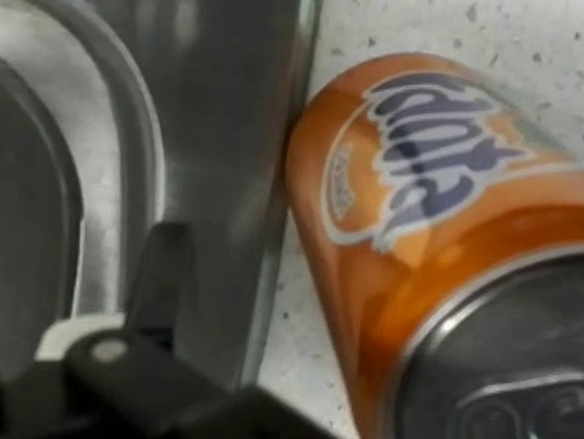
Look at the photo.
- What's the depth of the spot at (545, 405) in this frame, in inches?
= 5.1
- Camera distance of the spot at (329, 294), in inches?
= 6.3
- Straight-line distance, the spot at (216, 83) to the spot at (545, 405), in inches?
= 4.4
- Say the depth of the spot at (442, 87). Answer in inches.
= 7.3
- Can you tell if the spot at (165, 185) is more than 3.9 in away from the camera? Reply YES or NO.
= YES
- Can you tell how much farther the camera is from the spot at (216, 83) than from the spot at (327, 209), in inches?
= 1.5
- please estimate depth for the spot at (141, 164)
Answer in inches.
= 8.7
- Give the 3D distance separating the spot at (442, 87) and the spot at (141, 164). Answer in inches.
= 3.0
